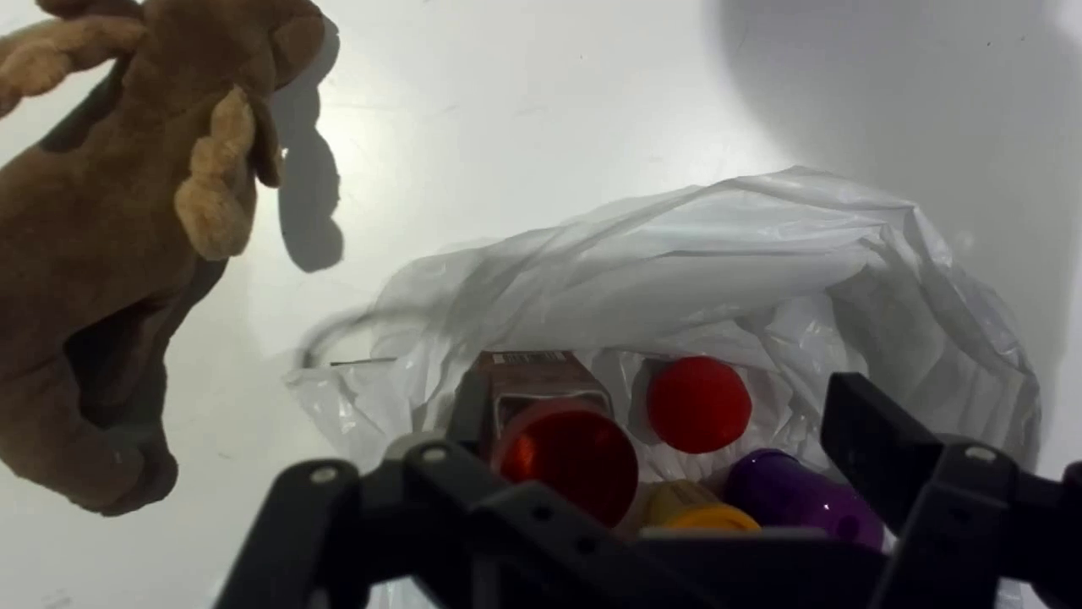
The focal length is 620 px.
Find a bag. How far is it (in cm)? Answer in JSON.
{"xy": [783, 273], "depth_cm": 25.5}
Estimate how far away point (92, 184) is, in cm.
20.3
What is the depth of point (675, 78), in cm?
28.4
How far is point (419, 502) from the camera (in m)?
0.11
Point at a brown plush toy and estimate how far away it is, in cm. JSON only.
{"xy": [129, 191], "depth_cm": 20.9}
